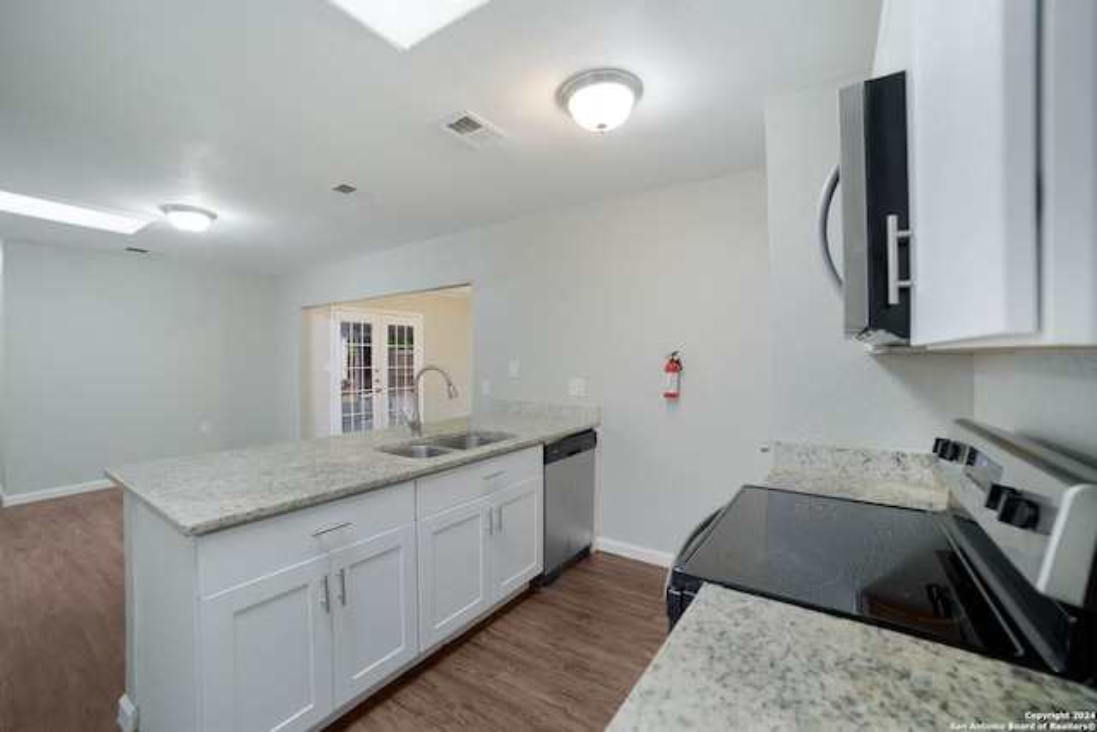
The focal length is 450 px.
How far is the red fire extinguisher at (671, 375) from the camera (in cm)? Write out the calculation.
Endpoints: (673, 351), (672, 399)
Actual size ≈ 28.0 cm
Size in the image = sqrt((673 - 672)^2 + (399 - 351)^2) = 48 px
Depth = focal length * actual size / size in the image = 450 * 28.0 / 48 = 262.5 cm
